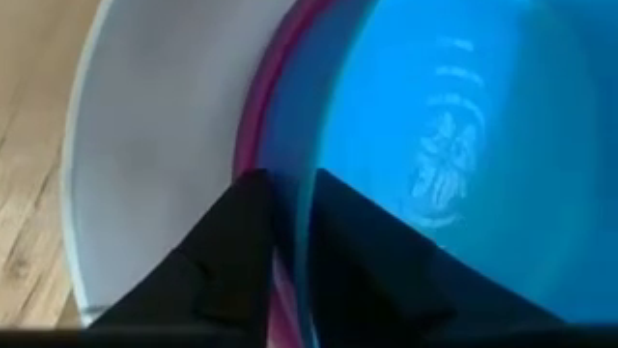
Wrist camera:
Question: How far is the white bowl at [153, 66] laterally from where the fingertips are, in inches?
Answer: left: 1.1

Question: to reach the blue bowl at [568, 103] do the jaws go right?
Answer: Yes

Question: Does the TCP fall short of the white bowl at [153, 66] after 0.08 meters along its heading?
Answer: No

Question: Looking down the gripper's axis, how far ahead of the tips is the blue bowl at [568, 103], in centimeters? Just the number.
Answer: 4.0

